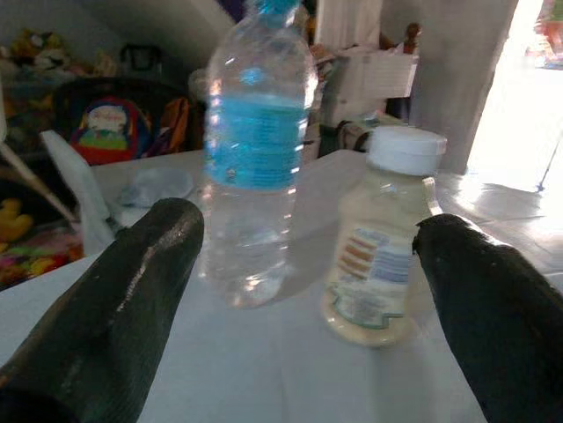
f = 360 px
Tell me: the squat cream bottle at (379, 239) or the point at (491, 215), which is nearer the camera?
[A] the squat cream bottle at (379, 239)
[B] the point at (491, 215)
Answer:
A
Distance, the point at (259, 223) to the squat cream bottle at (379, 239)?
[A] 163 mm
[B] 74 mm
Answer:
B
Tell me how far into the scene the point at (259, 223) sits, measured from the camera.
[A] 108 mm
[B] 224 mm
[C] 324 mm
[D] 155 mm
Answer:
B
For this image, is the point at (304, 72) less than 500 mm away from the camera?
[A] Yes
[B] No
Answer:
A
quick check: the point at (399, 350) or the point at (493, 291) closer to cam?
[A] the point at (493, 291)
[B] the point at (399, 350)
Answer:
A
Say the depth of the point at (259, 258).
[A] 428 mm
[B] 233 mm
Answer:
B
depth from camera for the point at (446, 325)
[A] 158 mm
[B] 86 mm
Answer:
B
